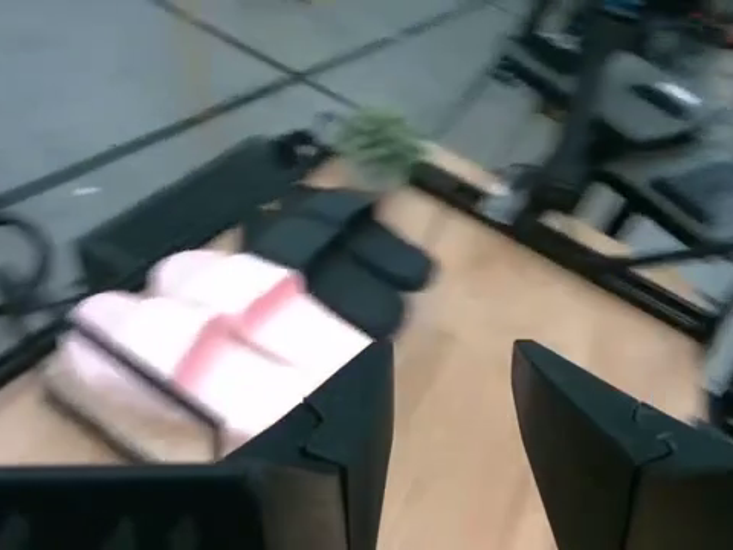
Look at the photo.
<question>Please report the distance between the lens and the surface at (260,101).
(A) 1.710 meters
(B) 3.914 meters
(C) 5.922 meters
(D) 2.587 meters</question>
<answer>(D) 2.587 meters</answer>
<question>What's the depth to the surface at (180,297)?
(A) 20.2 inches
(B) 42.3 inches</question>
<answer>(A) 20.2 inches</answer>
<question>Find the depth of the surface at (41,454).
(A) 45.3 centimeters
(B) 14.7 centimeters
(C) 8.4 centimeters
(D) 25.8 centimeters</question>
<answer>(A) 45.3 centimeters</answer>
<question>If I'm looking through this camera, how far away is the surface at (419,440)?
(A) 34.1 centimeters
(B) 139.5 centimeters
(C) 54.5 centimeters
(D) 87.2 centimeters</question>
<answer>(C) 54.5 centimeters</answer>
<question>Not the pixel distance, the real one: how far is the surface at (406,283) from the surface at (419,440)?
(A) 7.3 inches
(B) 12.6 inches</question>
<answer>(A) 7.3 inches</answer>
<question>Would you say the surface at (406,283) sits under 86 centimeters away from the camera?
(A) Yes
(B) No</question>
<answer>(A) Yes</answer>
